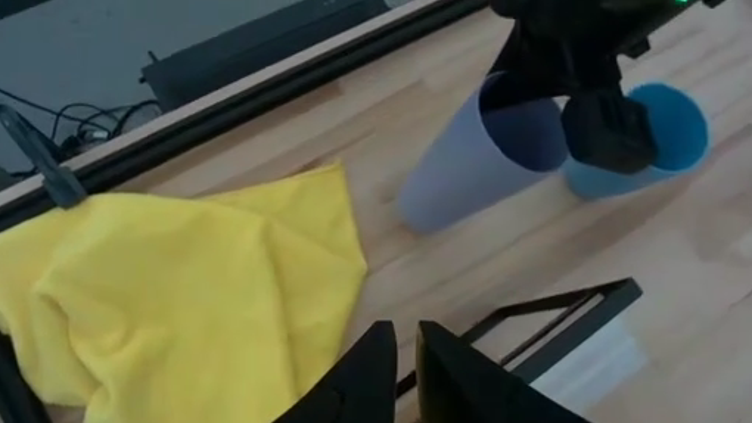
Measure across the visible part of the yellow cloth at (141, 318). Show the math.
Physical span ≈ 27.5 cm
Edge pixels: (9, 335), (358, 291)
Span in the image = √((358 - 9)² + (335 - 291)²) = 352 px
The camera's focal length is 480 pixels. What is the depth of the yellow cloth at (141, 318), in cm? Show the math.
Depth = focal length × physical span / span in the image = 480 × 27.5 / 352 = 37.5 cm
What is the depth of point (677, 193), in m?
0.481
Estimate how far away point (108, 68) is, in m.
1.345
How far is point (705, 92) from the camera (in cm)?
50.9
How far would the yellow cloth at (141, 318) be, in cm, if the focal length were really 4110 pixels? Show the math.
Depth = focal length × physical span / span in the image = 4110 × 27.5 / 352 = 321.1 cm
